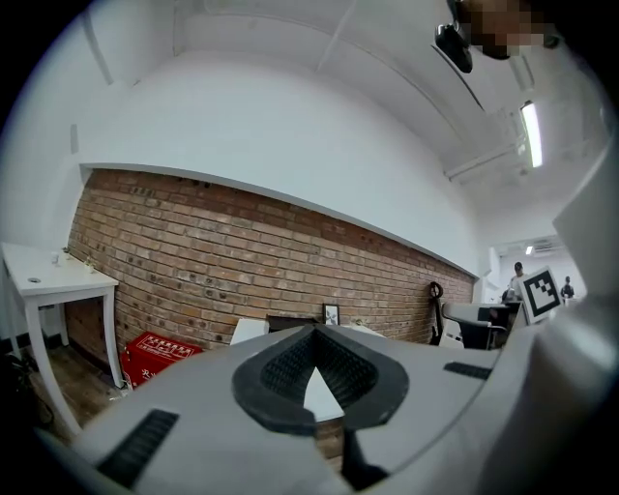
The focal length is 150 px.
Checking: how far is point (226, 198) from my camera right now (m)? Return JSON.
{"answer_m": 0.746}
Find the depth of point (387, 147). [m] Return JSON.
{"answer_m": 1.109}
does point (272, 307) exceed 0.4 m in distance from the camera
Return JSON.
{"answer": true}
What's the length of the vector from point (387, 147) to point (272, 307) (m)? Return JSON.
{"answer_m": 1.619}
